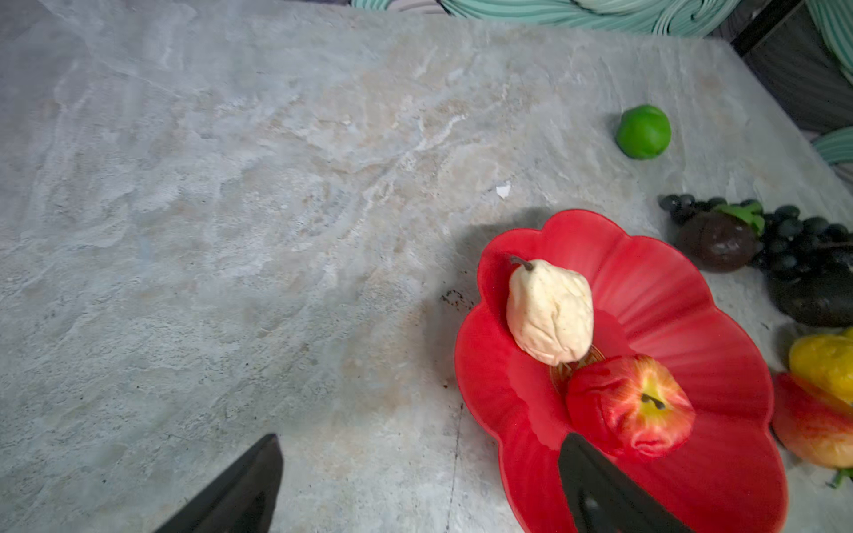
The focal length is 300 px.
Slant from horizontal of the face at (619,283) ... 43°
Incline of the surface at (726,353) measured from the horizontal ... 49°
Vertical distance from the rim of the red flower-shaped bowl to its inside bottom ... 4.9 cm
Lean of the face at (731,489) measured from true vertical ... 46°
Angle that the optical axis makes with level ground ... 62°
